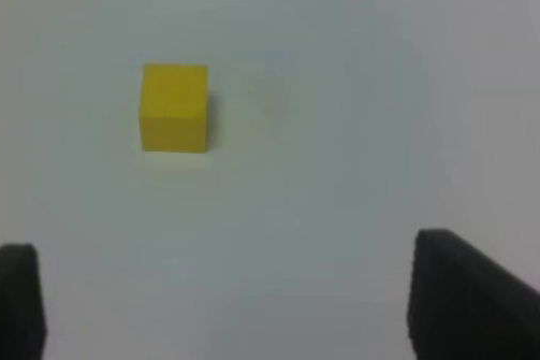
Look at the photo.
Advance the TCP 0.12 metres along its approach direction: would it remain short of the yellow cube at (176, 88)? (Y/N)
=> Y
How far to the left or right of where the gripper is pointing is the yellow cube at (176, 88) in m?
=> 0.008 metres left
